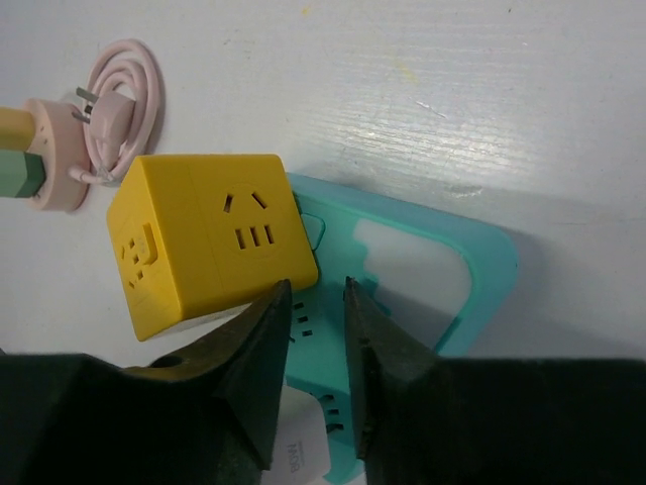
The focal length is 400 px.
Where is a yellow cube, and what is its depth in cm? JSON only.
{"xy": [207, 231], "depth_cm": 13.7}
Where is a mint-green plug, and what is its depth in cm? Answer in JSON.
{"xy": [21, 167], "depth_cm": 32.4}
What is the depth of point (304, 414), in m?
0.144
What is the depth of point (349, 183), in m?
0.198
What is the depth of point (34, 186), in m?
0.340
